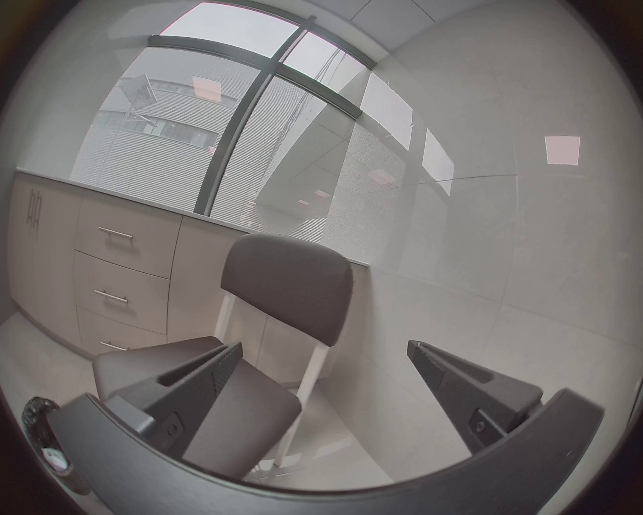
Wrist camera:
i need the depth for the surface at (406, 164)
[cm]
74.0 cm
Please tell me the depth of the surface at (236, 226) as seen from the camera. [cm]
54.1 cm
The surface at (461, 241) vs the surface at (316, 351): how much deeper into the scene is the first (cm)?
10.7 cm
How far is the surface at (265, 264) from where the picture was taken (cm)?
43.1 cm
